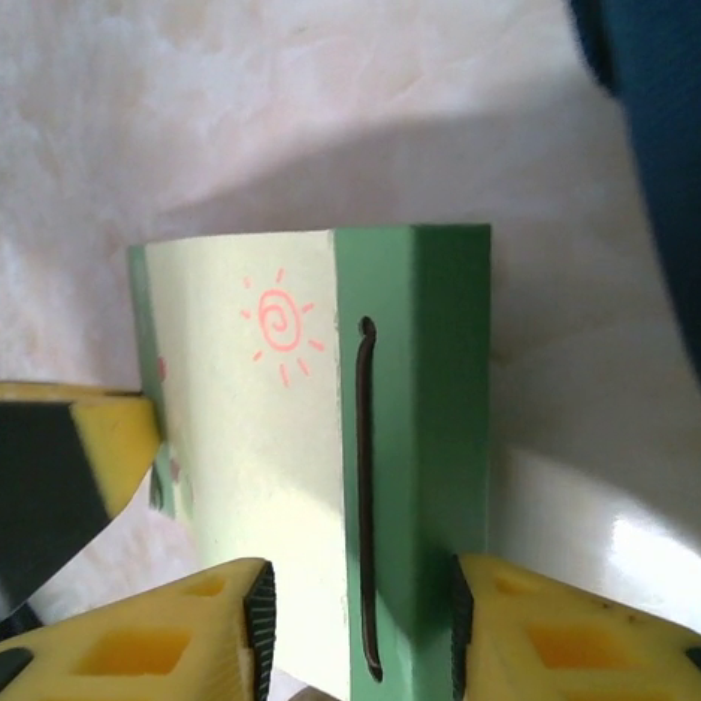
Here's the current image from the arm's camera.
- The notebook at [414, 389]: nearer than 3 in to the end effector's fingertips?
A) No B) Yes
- B) Yes
